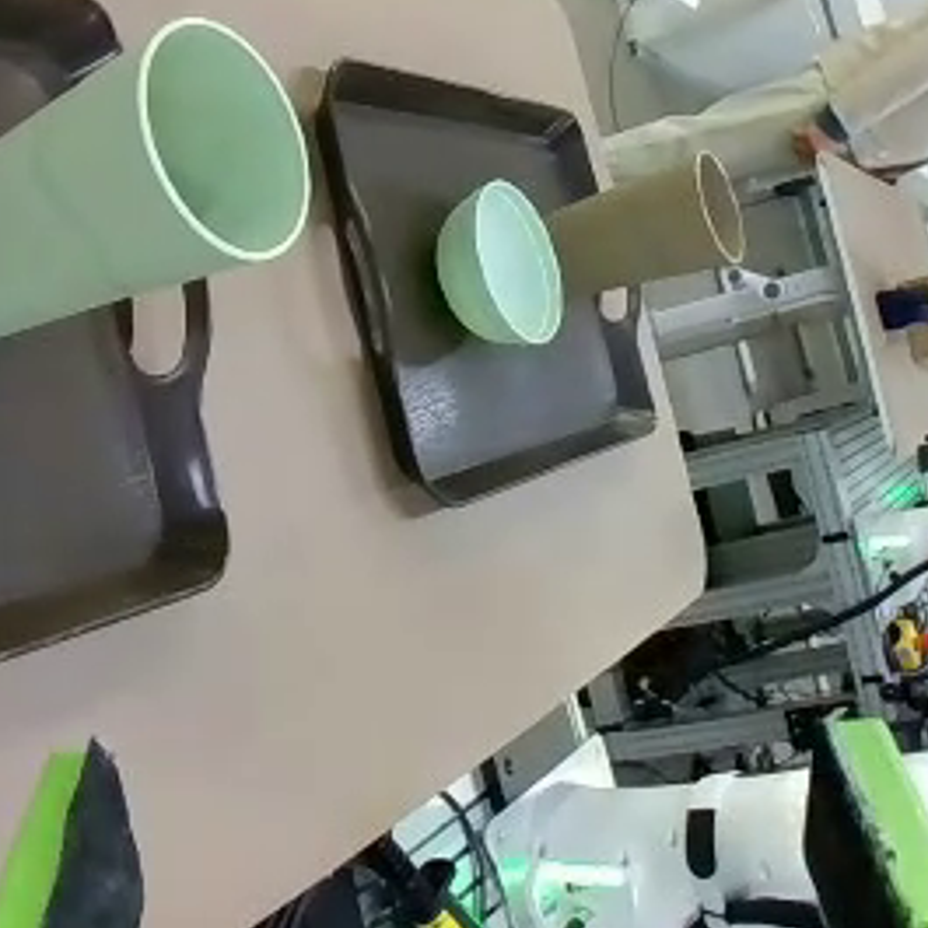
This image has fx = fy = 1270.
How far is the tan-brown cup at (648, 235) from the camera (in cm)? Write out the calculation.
True size ≈ 7.1 cm
Edges: (634, 180), (659, 274)
Apparent size = √((659 - 634)² + (274 - 180)²) = 97 px
Distance from the camera = focal length · true size / apparent size = 1270 · 7.1 / 97 = 93.0 cm
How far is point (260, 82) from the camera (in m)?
0.447
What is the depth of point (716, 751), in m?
2.713
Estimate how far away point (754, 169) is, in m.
2.706
